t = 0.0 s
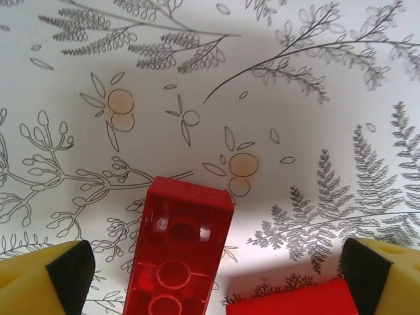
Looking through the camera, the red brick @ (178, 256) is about 3.8 inches away.
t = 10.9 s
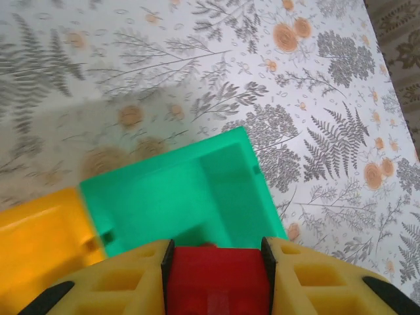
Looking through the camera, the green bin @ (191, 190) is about 9.8 inches away.
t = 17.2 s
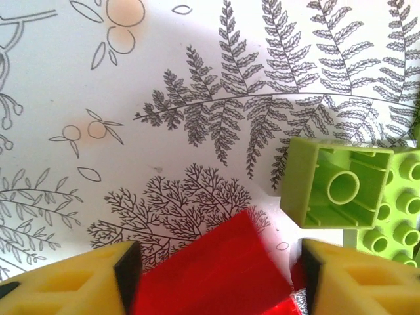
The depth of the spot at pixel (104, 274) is 2.6 inches.
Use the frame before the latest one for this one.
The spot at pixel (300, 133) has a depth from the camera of 12.9 inches.
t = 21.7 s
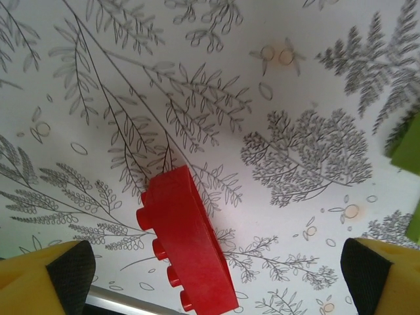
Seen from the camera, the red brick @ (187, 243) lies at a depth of 4.0 inches.
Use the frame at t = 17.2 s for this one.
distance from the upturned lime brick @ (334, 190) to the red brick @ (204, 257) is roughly 2.4 inches
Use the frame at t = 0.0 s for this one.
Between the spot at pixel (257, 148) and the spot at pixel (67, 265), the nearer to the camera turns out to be the spot at pixel (67, 265).
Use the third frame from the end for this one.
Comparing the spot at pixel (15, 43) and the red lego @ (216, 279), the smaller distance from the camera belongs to the red lego @ (216, 279).
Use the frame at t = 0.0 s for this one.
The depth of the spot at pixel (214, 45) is 4.0 inches.
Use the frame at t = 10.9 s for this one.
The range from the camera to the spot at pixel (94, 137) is 8.7 inches.
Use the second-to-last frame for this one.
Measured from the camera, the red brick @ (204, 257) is 4.3 inches away.
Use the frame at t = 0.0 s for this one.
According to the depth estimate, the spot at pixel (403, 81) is 4.2 inches from the camera.
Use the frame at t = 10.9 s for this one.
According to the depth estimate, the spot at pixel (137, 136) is 9.3 inches from the camera.
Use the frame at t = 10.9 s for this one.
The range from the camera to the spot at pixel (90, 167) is 8.5 inches.
